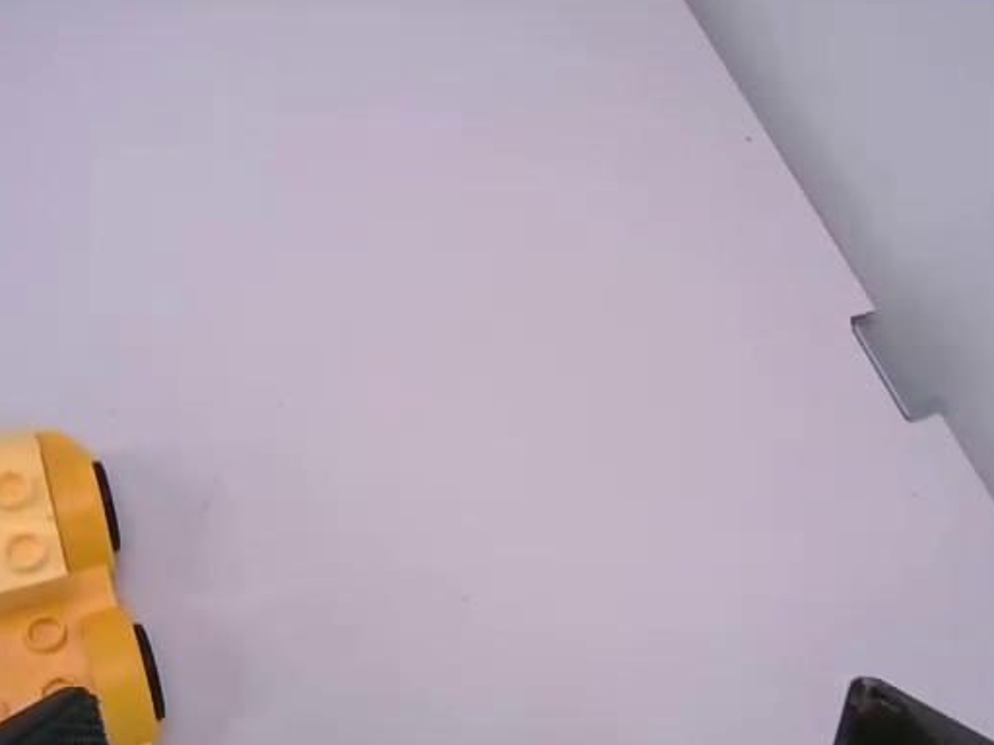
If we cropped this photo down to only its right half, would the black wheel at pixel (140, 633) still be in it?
No

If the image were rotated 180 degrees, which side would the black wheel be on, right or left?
Right

